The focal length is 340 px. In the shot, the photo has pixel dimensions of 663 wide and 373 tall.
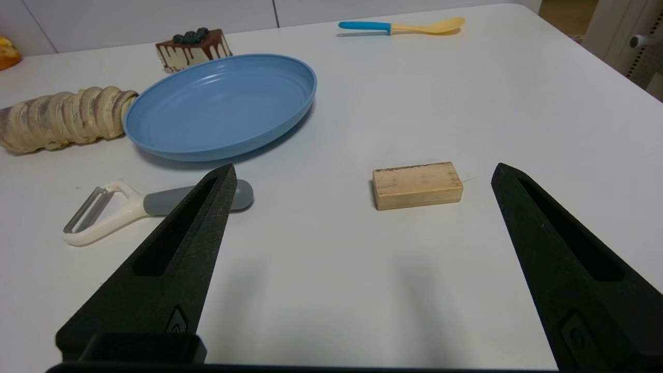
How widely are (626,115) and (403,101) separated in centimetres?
19.8

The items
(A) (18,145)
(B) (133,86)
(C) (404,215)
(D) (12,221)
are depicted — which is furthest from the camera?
(B) (133,86)

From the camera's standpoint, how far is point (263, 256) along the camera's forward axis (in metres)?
0.228

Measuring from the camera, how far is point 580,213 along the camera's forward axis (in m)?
0.225

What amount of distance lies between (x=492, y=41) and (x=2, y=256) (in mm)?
556

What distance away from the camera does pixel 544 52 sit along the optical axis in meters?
0.404

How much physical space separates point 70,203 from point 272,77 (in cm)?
24.4

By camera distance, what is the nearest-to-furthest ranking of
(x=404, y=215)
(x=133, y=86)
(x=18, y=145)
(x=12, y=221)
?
1. (x=404, y=215)
2. (x=12, y=221)
3. (x=18, y=145)
4. (x=133, y=86)

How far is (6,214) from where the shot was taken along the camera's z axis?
0.290 metres

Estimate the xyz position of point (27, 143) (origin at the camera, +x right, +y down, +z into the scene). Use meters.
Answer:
(-0.316, -0.047, 0.343)

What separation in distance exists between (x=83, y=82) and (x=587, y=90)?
25.41 inches

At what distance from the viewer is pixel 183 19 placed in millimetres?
564

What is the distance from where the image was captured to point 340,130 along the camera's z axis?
1.077 ft

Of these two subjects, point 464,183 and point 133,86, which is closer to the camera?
point 464,183

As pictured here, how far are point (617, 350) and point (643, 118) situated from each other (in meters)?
0.332

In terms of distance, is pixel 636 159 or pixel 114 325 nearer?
pixel 114 325

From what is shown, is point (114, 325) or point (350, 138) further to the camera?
point (350, 138)

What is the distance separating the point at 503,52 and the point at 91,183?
0.479m

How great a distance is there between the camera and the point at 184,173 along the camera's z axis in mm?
304

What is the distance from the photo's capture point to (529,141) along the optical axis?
11.25 inches

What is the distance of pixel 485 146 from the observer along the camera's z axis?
28.6 cm

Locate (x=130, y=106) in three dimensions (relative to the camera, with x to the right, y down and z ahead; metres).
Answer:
(-0.209, -0.085, 0.343)

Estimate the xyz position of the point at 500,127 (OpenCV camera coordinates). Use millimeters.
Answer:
(150, -55, 304)
